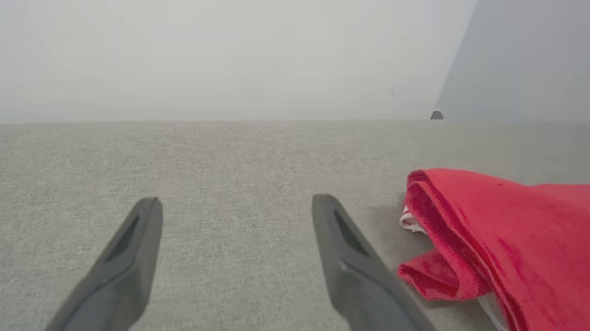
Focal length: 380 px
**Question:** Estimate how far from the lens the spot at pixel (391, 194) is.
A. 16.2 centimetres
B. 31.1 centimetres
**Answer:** B

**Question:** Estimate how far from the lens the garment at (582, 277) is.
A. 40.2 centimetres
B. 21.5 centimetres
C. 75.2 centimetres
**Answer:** B

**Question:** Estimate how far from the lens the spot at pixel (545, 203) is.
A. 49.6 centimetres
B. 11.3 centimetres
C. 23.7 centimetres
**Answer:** C

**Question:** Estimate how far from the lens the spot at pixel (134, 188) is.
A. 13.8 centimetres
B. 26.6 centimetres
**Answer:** B

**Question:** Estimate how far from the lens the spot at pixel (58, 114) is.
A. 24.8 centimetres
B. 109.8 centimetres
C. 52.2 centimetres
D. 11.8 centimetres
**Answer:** C

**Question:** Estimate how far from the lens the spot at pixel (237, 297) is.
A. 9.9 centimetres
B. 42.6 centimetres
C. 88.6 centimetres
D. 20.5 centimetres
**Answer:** D

